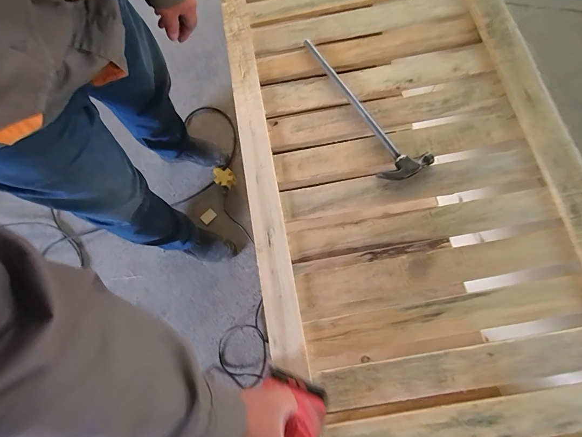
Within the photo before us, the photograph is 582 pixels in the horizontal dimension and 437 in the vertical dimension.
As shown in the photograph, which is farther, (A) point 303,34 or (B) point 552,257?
(A) point 303,34

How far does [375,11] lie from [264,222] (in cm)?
57.2

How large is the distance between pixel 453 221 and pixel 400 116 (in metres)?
0.235

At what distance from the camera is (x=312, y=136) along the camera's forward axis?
0.640m

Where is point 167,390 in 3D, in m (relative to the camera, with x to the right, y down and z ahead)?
(-0.122, 0.169, 0.312)

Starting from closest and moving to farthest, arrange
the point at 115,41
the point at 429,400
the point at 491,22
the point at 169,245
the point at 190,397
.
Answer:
1. the point at 190,397
2. the point at 115,41
3. the point at 429,400
4. the point at 491,22
5. the point at 169,245

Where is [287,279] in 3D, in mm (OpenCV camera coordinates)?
(-8, 108, 562)

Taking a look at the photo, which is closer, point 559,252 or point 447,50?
point 559,252

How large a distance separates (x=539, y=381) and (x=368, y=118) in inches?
20.94

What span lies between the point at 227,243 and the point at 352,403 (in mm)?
698

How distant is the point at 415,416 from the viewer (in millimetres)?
511

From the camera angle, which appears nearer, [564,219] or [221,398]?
[221,398]

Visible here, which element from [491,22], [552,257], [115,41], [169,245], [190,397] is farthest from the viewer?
[169,245]

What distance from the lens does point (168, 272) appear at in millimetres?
1108

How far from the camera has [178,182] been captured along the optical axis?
1.181 meters

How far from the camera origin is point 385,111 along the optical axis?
0.641 meters

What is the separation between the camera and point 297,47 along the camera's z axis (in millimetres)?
685

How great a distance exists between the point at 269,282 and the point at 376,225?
8.79 inches

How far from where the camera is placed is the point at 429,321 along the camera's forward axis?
0.552 meters

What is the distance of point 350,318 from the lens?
557 millimetres

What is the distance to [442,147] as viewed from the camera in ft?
2.036

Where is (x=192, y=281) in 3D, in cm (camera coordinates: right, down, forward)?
(-35.0, 22.1, 110.4)

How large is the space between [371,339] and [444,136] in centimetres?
41.6
